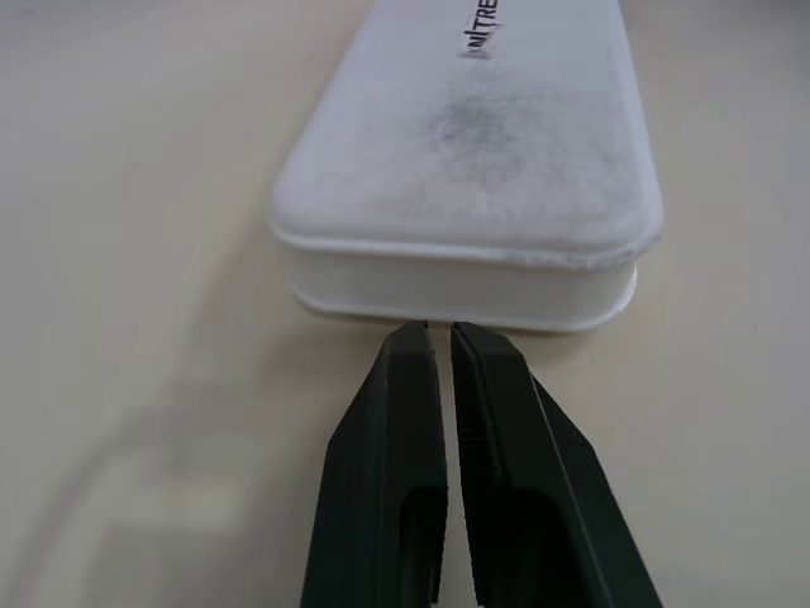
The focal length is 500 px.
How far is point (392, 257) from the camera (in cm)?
9.4
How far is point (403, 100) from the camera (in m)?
0.115
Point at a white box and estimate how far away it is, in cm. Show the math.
Location: (465, 183)
Edge pixels: (286, 165), (652, 165)
Size in the image = 652 - 286 = 366 px
Real size: about 7.4 cm
Depth = focal length * real size / size in the image = 500 * 7.4 / 366 = 10.1 cm
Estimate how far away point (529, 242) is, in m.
0.088
